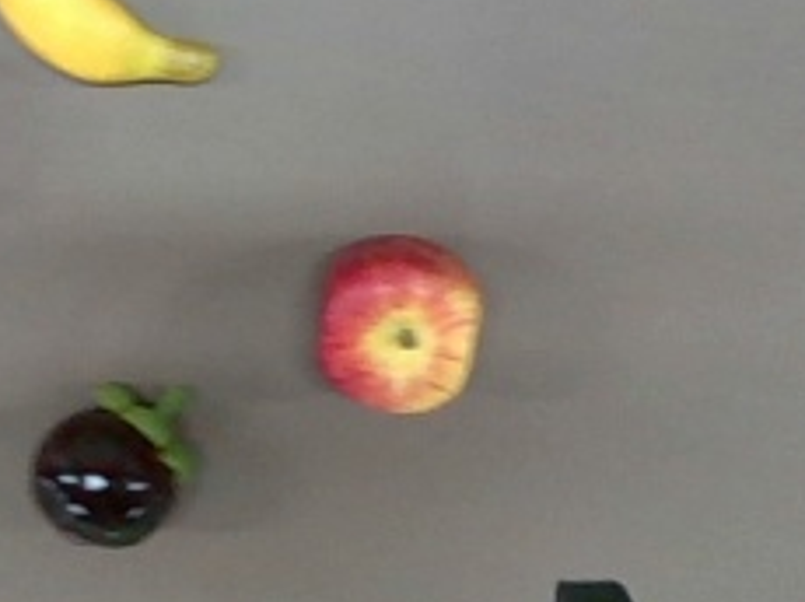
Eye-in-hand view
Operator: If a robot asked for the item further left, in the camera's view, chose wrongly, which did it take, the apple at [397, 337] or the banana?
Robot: the apple
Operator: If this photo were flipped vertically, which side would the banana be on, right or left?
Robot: left
